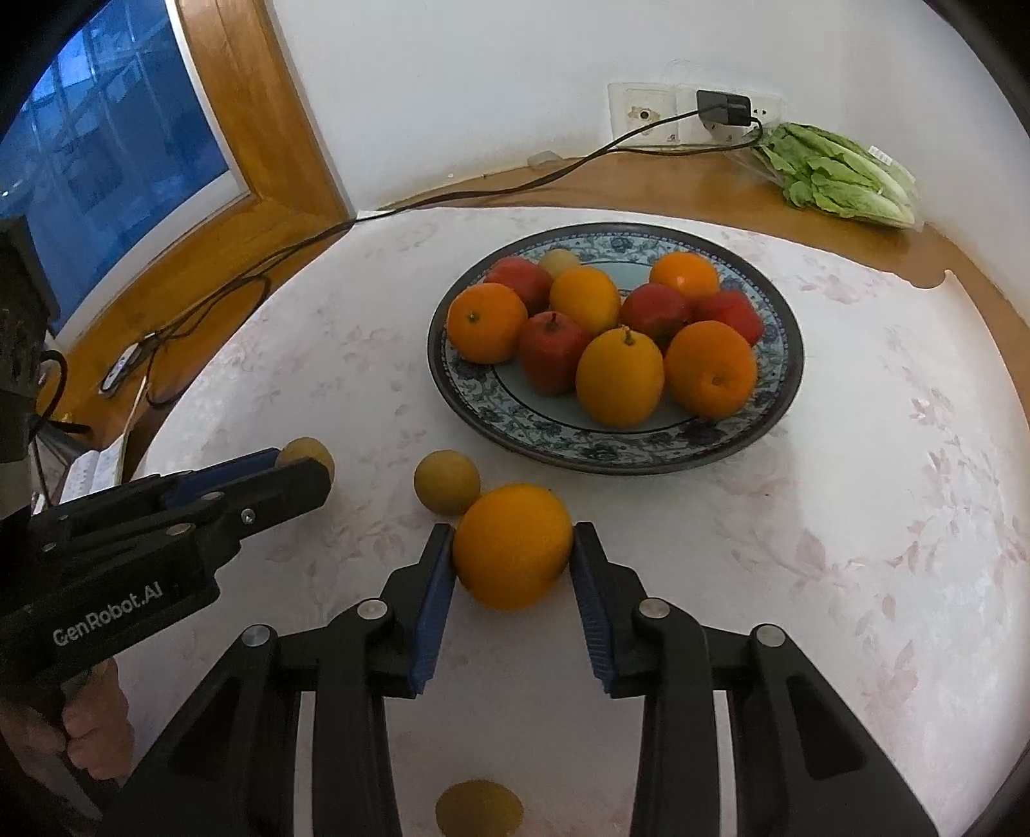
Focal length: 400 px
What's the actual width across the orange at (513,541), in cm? Maybe 3.2 cm.
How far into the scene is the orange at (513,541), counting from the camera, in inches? 4.1 in from the camera.
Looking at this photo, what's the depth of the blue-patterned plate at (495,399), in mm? Somewhere near 163 mm.
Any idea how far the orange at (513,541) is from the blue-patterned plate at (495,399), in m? Looks like 0.074 m.
